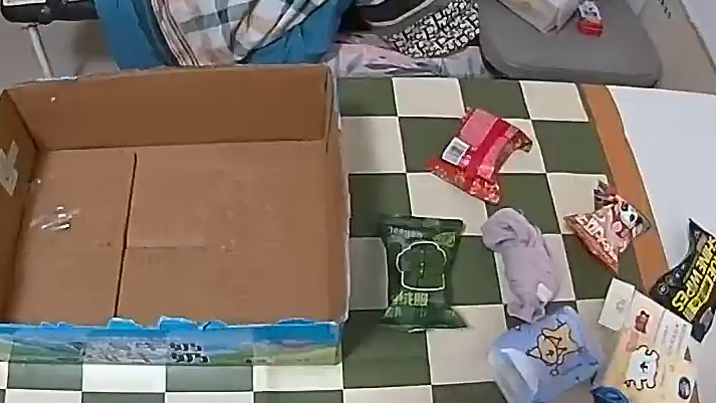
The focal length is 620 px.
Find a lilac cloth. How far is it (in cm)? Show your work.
Pixel: (512, 238)
Endpoints: (504, 209), (542, 316)
Apparent size = √((542 − 504)² + (316 − 209)²) = 114 px
Actual size ≈ 10.4 cm
Distance = focal length × actual size / apparent size = 620 × 10.4 / 114 = 56.6 cm
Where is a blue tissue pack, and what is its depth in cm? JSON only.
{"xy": [546, 356], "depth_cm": 50.9}
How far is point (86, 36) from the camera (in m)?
1.667
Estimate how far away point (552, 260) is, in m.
0.544
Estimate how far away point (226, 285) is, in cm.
55.8
